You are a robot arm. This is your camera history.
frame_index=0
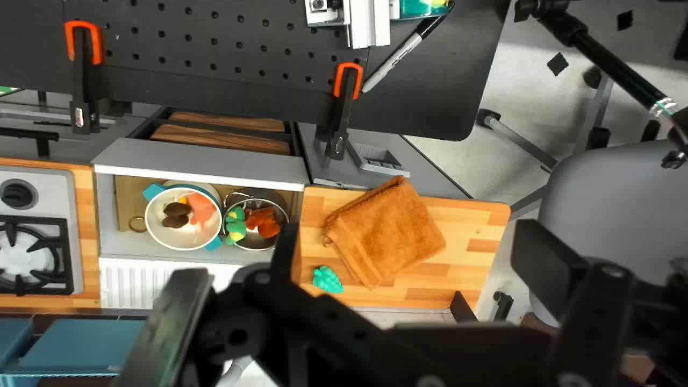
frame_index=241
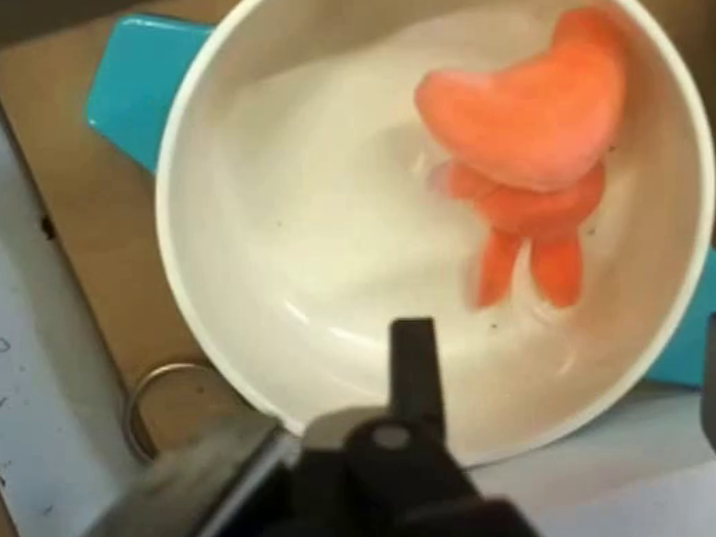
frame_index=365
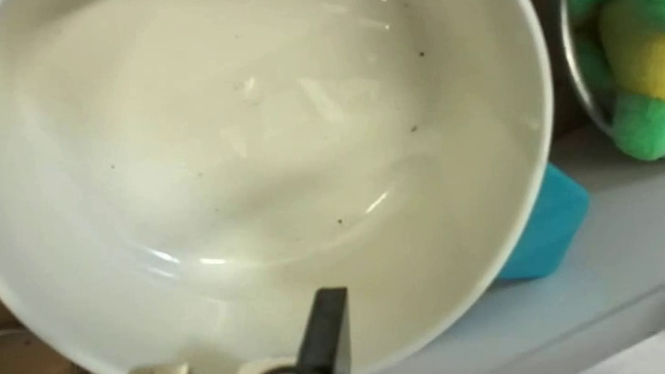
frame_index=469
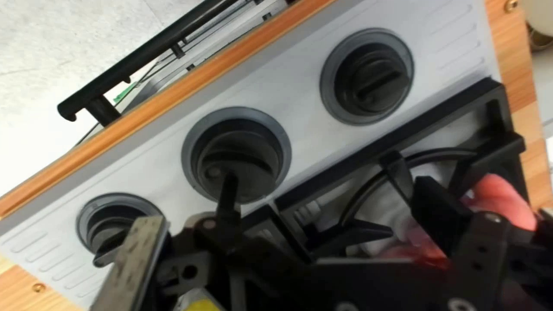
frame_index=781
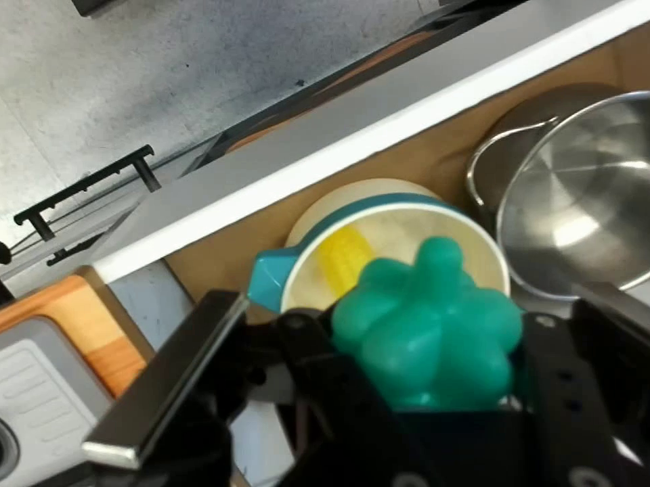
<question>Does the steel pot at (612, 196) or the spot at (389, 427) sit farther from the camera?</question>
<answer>The steel pot at (612, 196).</answer>
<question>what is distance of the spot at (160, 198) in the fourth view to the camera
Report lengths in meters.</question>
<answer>0.177 m.</answer>
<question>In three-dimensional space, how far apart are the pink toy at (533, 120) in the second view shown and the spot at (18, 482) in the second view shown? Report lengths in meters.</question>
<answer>0.144 m.</answer>
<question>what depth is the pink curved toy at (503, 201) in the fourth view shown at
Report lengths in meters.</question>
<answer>0.167 m.</answer>
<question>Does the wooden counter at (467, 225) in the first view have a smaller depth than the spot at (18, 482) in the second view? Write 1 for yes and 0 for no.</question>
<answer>0</answer>
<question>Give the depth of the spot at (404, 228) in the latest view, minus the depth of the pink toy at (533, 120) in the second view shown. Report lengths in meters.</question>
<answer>0.075 m.</answer>
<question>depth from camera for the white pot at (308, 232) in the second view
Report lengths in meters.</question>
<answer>0.277 m.</answer>
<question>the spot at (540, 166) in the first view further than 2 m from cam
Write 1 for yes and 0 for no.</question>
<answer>0</answer>
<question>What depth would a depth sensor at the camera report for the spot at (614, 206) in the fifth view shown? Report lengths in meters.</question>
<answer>0.304 m.</answer>
